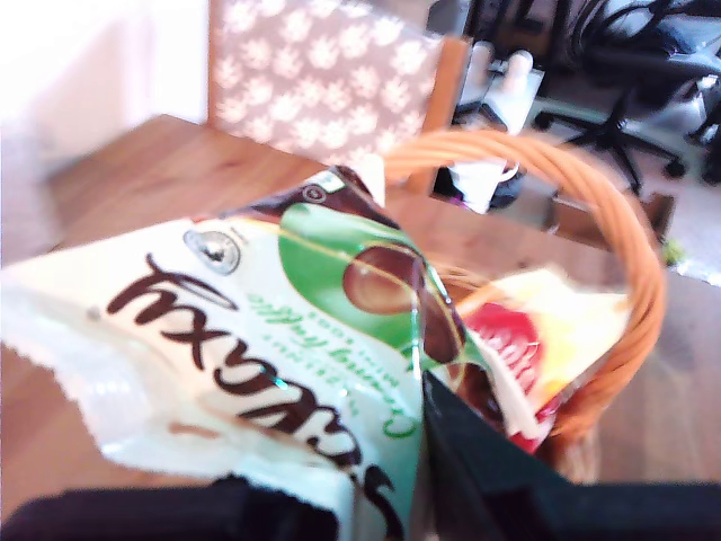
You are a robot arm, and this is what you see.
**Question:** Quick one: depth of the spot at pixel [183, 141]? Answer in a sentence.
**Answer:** It's 66.9 centimeters away.

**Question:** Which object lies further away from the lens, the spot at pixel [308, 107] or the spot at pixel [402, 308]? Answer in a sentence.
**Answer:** It would be the spot at pixel [308, 107].

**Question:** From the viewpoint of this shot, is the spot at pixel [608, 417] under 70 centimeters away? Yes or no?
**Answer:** Yes.

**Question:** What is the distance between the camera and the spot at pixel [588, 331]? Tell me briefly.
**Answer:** Roughly 23.5 centimeters.

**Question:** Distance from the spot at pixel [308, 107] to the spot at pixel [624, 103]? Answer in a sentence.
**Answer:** It comes to 208.5 centimeters.

